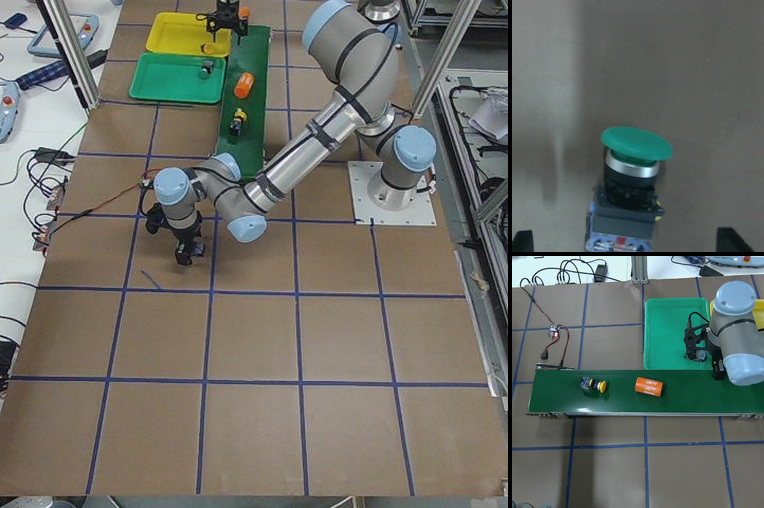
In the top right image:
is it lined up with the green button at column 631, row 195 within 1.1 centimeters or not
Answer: No.
